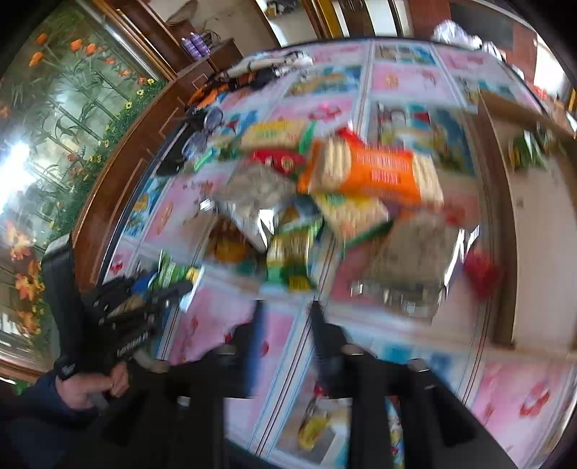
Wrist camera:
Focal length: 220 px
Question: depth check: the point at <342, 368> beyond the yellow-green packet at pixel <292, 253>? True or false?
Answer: False.

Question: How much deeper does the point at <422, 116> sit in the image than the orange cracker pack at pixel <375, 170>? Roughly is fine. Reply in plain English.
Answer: It's 4 cm deeper.

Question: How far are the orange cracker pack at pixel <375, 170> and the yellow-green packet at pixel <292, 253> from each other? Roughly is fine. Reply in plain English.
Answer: 9 cm or so.

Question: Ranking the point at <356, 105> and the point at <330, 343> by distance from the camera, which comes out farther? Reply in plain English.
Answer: My answer is the point at <356, 105>.

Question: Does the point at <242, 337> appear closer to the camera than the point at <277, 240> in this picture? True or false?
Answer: True.

